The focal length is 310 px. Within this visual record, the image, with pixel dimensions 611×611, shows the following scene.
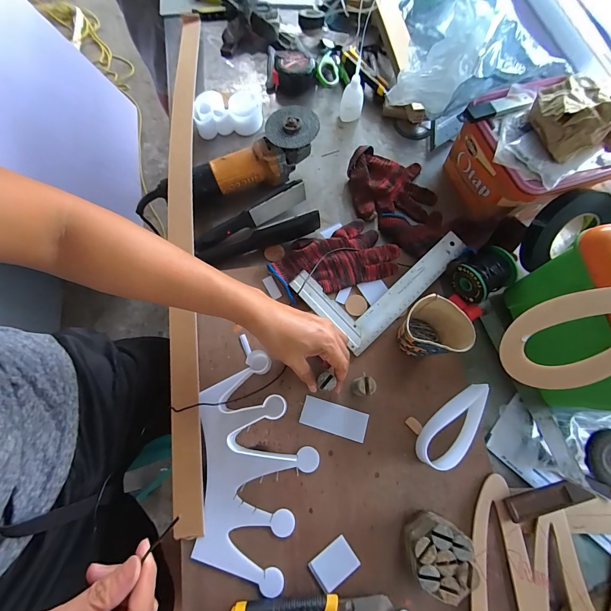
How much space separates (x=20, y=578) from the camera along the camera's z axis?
0.344 metres

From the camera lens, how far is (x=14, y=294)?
113.4 cm

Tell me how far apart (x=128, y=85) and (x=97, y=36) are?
1.229 feet

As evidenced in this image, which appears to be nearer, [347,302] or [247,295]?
[247,295]

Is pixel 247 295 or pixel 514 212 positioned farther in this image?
pixel 514 212

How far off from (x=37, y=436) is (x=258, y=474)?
0.264 m

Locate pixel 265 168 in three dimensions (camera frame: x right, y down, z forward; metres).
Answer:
(-0.066, -0.230, 0.513)

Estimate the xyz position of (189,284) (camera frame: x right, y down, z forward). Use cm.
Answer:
(-13.1, -2.3, 34.6)

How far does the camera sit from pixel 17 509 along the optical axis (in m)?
0.330

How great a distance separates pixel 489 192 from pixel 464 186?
5.4 centimetres

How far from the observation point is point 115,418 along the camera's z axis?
43.4 centimetres

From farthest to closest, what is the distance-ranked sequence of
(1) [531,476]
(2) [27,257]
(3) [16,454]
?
(1) [531,476], (3) [16,454], (2) [27,257]

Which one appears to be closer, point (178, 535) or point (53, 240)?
point (53, 240)

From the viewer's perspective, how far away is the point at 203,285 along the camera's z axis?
0.351 metres

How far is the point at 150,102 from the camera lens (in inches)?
59.32

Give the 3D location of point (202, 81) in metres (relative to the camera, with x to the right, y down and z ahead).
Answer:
(-0.215, -0.468, 0.641)

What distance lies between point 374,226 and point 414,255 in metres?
0.102

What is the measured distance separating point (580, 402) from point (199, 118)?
730 mm

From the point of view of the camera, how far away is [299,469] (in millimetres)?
409

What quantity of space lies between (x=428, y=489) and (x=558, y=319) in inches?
10.52

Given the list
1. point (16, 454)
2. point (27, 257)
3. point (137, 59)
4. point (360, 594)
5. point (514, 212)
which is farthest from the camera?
point (137, 59)

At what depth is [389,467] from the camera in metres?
0.416

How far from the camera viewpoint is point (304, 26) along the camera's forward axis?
662 millimetres
